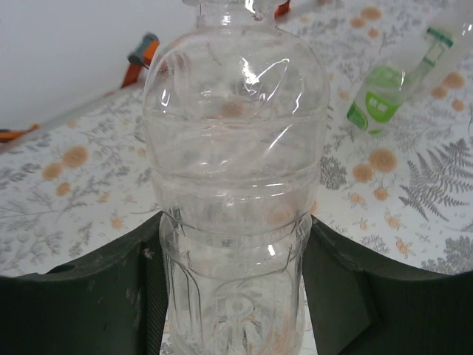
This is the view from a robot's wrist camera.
> Which way should the gripper drift, right or left, to steer clear of the bottle at x=393, y=79?
Left
> After the wrist spins the camera 360 degrees about its viewing axis, where does the bottle at x=393, y=79 appear, left or right?
Right
